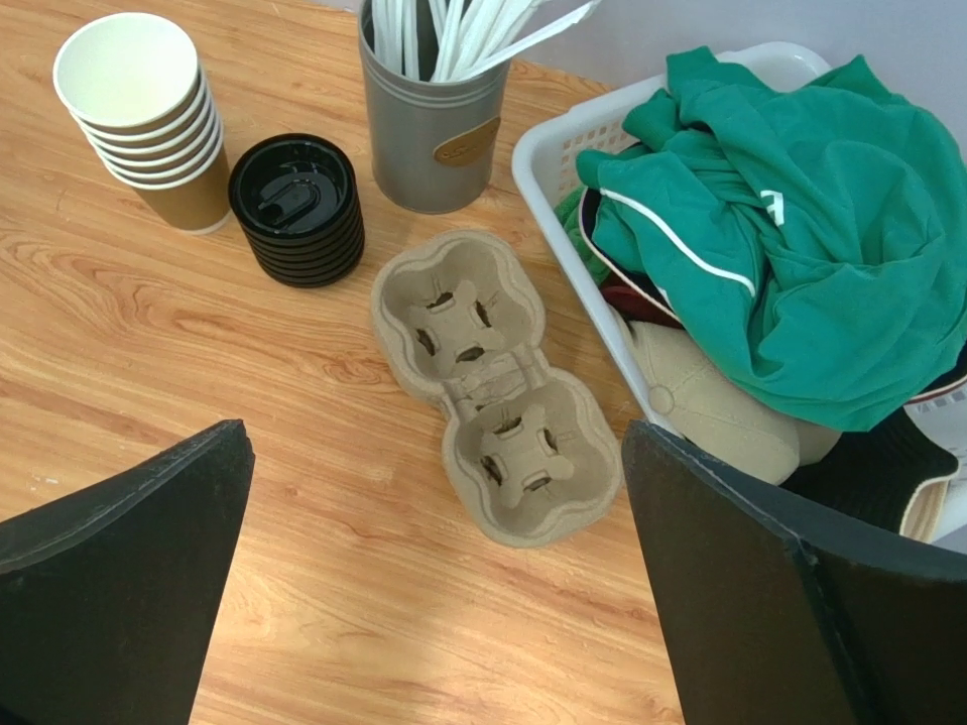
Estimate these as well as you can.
With sorted(objs, key=lambda o: -o.x), would the green garment at (795, 213) appear before or after a detection at the image's centre column?
Before
The green garment at (795, 213) gets reached by a sideways scan starting at the image centre if the scan goes which way, left or right?
Right
